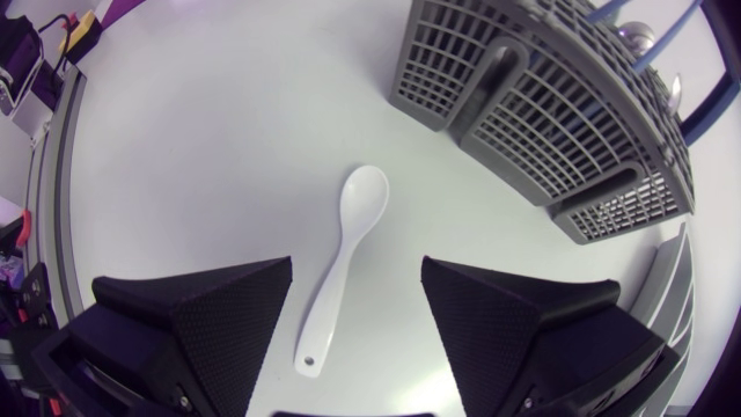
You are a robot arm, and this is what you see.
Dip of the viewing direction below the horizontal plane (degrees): 74 degrees
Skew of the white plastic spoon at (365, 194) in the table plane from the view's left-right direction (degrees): 71 degrees
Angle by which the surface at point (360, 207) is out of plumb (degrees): 90 degrees
